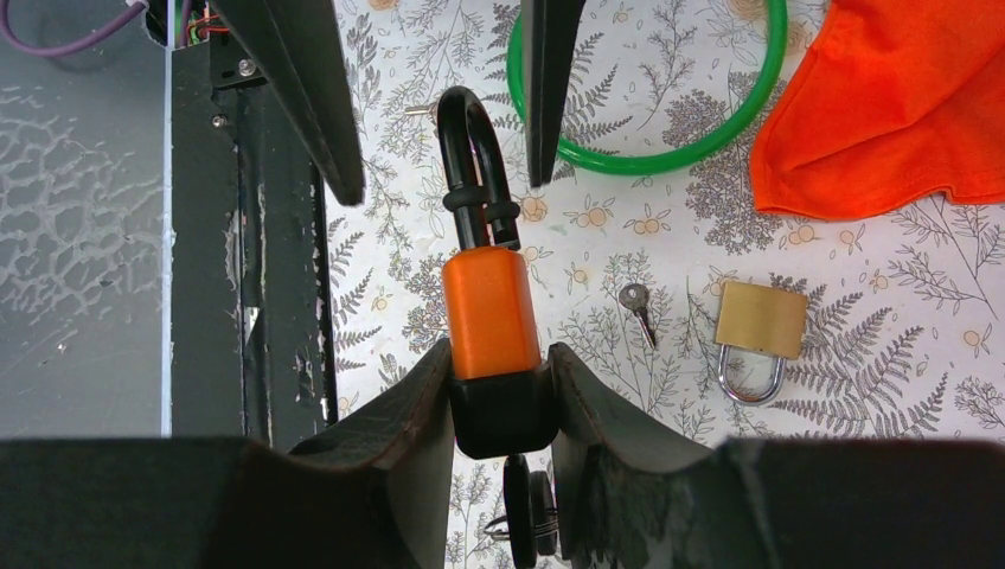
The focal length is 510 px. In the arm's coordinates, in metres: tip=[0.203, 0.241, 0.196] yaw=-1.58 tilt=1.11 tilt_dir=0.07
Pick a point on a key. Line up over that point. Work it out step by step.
Key: at (633, 296)
Going straight down, the gripper lands at: (504, 353)
Offset right in the picture ~ 0.052 m
Offset up in the picture ~ 0.056 m
Picture right, in the arm's axes = (cos(yaw), sin(yaw)) = (cos(-1.58), sin(-1.58)) = (-0.009, -1.000)
Picture up, in the arm's axes = (-sin(yaw), cos(yaw)) = (1.000, -0.009)
Move = offset right * picture right + offset up * picture up = 0.052 * (-0.009, -1.000) + 0.056 * (1.000, -0.009) = (0.056, -0.053) m
Goal = tip + move = (0.203, 0.241) + (0.056, -0.053) = (0.259, 0.188) m
Distance to move = sqrt(0.056**2 + (-0.053)**2) = 0.077 m
Lined up before moving (within 0.02 m)? 0.077 >= 0.02, so no
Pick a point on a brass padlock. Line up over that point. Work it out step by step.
Brass padlock: at (762, 313)
Going straight down, the gripper lands at: (504, 353)
Offset right in the picture ~ 0.126 m
Offset up in the picture ~ 0.040 m
Picture right, in the arm's axes = (cos(yaw), sin(yaw)) = (cos(-1.58), sin(-1.58)) = (-0.009, -1.000)
Picture up, in the arm's axes = (-sin(yaw), cos(yaw)) = (1.000, -0.009)
Move = offset right * picture right + offset up * picture up = 0.126 * (-0.009, -1.000) + 0.040 * (1.000, -0.009) = (0.039, -0.126) m
Goal = tip + move = (0.203, 0.241) + (0.039, -0.126) = (0.242, 0.115) m
Distance to move = sqrt(0.039**2 + (-0.126)**2) = 0.132 m
Lined up before moving (within 0.02 m)? 0.132 >= 0.02, so no
